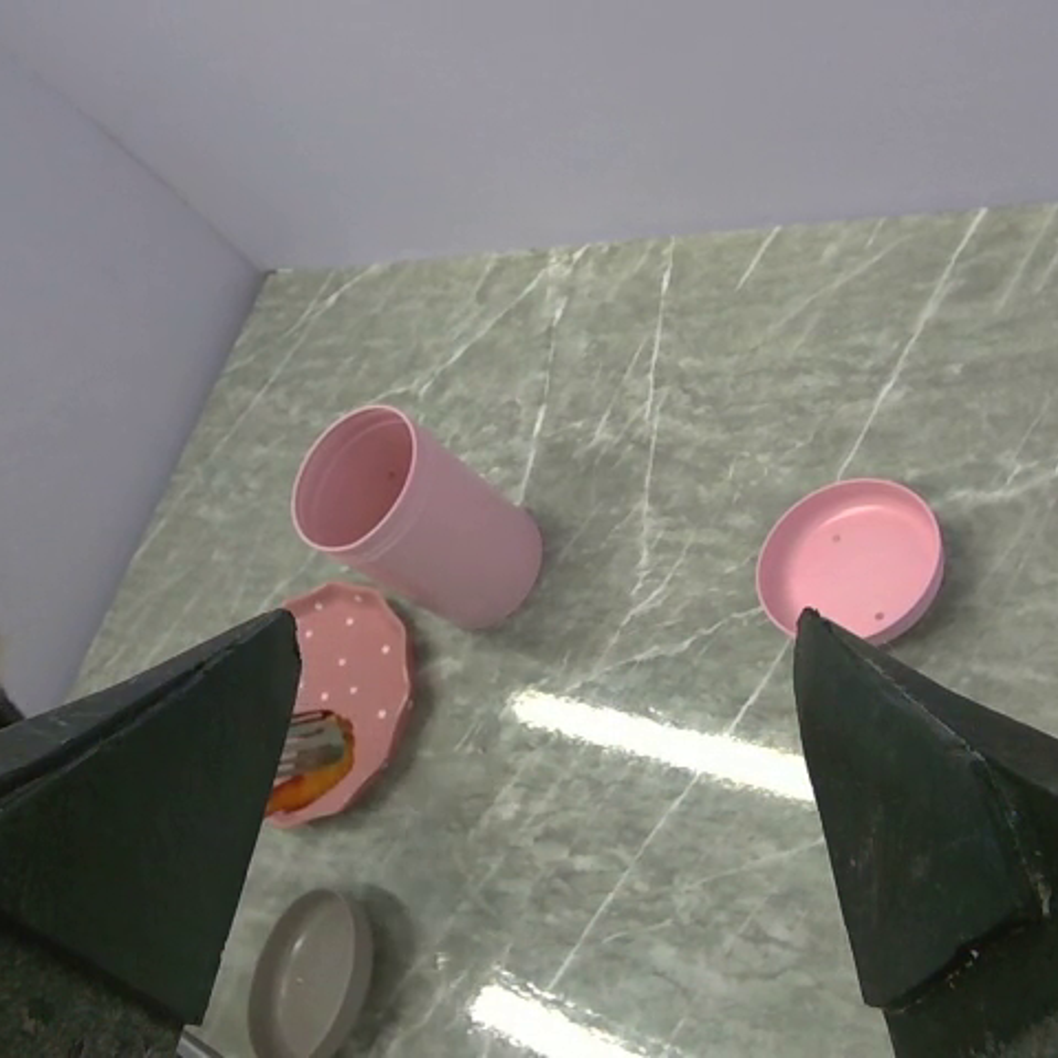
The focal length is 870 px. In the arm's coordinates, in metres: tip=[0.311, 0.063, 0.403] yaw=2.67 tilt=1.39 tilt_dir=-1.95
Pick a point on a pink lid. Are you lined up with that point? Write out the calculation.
Pink lid: pixel (847, 558)
Going straight down, the gripper lands at: (918, 874)
Error right in the picture ≈ -0.009 m
Error up in the picture ≈ 0.183 m
Picture right, in the arm's axes = (cos(yaw), sin(yaw)) = (cos(2.67), sin(2.67)) = (-0.891, 0.454)
Picture up, in the arm's axes = (-sin(yaw), cos(yaw)) = (-0.454, -0.891)
Move = error right * picture right + error up * picture up = -0.009 * (-0.891, 0.454) + 0.183 * (-0.454, -0.891) = (-0.075, -0.167) m
New position = tip + move = (0.311, 0.063) + (-0.075, -0.167) = (0.236, -0.104) m
Distance to move = sqrt((-0.075)^2 + (-0.167)^2) = 0.183 m
Lined up (within 0.02 m)? 0.183 >= 0.02, so no
